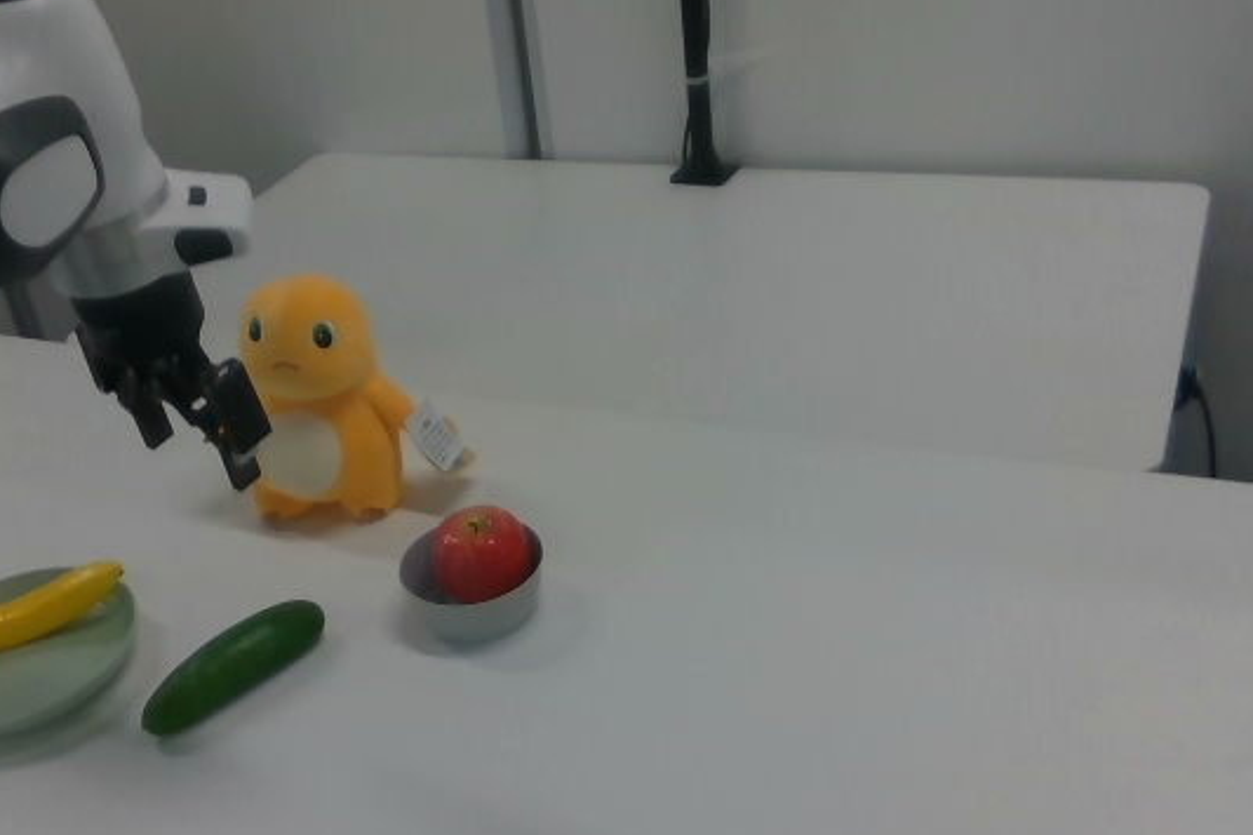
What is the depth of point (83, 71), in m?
0.78
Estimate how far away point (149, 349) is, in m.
0.89
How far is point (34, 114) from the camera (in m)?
0.74
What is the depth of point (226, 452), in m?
0.94
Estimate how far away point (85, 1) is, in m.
0.78
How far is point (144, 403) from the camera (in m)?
1.00
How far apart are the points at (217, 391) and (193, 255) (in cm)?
8.8
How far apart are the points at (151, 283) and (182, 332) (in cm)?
3.7
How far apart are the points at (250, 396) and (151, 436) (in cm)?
13.3
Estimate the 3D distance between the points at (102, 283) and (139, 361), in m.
0.06
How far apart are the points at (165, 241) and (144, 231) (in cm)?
1.4
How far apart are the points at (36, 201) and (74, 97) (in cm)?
7.0
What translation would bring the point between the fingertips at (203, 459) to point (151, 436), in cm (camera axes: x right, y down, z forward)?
-4.0, -1.7, 1.4
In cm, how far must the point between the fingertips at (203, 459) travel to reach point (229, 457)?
5.8
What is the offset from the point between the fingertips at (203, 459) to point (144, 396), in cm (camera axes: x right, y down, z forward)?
-4.1, -4.4, -0.1
